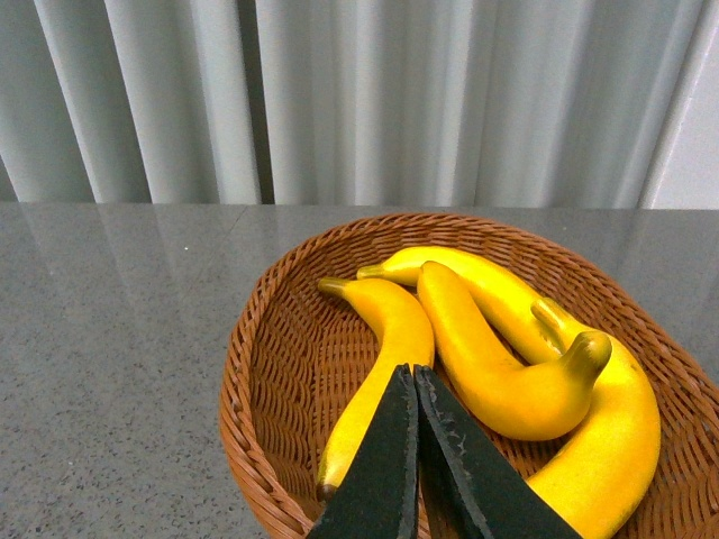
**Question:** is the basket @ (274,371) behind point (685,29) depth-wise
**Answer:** No.

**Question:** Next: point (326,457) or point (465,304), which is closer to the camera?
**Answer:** That's point (326,457).

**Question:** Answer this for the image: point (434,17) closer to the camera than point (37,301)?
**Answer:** No.

